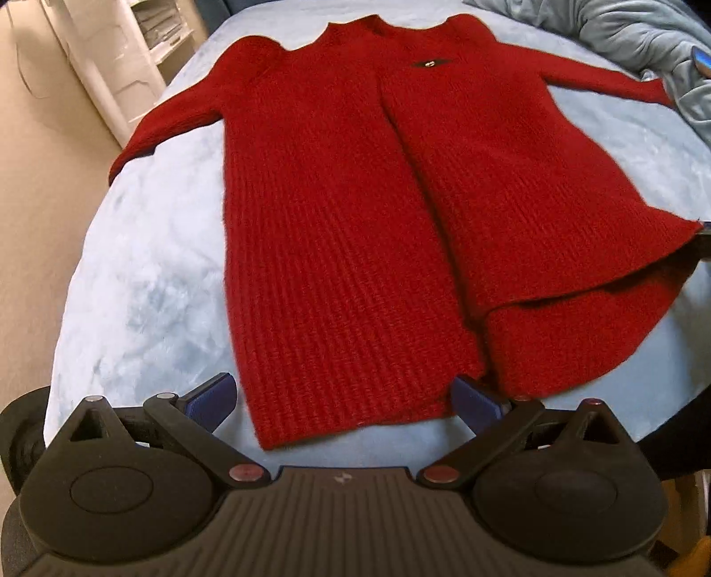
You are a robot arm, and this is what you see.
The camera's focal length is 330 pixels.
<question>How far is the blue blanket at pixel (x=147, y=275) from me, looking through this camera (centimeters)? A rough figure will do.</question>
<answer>About 27 centimeters</answer>
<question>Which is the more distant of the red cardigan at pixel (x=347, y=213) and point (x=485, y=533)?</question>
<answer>The red cardigan at pixel (x=347, y=213)</answer>
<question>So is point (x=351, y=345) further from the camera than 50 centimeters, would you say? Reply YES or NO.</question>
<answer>NO</answer>
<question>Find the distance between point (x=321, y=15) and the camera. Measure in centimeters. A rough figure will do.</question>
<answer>About 75 centimeters</answer>
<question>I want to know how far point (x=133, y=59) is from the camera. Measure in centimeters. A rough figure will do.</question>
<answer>About 66 centimeters</answer>
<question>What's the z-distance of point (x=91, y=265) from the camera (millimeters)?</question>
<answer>About 302 millimeters</answer>
